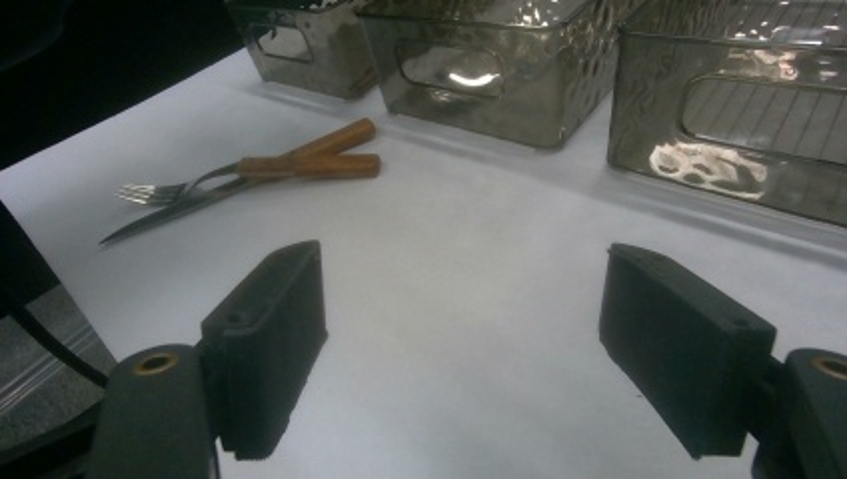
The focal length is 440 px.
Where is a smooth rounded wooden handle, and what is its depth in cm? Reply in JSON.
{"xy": [328, 166], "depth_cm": 28.7}
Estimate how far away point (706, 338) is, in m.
0.067
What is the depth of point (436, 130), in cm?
31.4
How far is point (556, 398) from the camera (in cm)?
16.3
